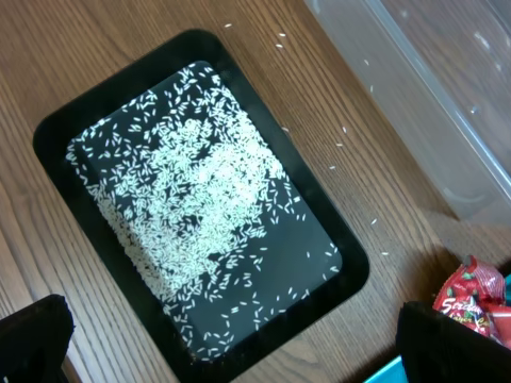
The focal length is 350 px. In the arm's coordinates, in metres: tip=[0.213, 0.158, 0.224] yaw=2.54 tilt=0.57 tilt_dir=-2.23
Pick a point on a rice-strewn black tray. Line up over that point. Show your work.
Rice-strewn black tray: at (216, 334)
Spot straight below the gripper: (224, 255)
Error right in the image ~ -0.007 m
Error up in the image ~ -0.073 m
Image right, in the arm's axes = (cos(yaw), sin(yaw)) = (cos(2.54), sin(2.54)) = (-0.824, 0.566)
Image up, in the arm's axes = (-sin(yaw), cos(yaw)) = (-0.566, -0.824)
Move = error right * image right + error up * image up = -0.007 * (-0.824, 0.566) + (-0.073) * (-0.566, -0.824) = (0.047, 0.056) m
New position = tip + move = (0.213, 0.158) + (0.047, 0.056) = (0.260, 0.214) m
Length of the move = sqrt(0.047**2 + 0.056**2) = 0.073 m
Lined up before the move (within 0.02 m)? 0.073 >= 0.02, so no
